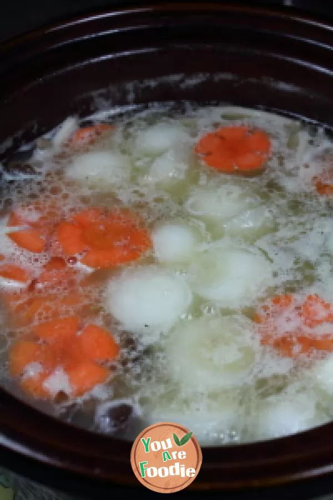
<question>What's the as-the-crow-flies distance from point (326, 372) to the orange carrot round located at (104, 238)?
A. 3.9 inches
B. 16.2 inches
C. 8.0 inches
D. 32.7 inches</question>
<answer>A</answer>
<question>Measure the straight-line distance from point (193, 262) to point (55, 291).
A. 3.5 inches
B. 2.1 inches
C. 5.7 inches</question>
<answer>B</answer>
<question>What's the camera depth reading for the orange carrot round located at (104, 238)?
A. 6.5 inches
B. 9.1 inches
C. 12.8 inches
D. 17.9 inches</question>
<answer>C</answer>
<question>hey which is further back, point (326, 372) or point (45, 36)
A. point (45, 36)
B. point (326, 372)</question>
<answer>A</answer>
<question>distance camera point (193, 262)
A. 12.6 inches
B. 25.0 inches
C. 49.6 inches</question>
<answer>A</answer>
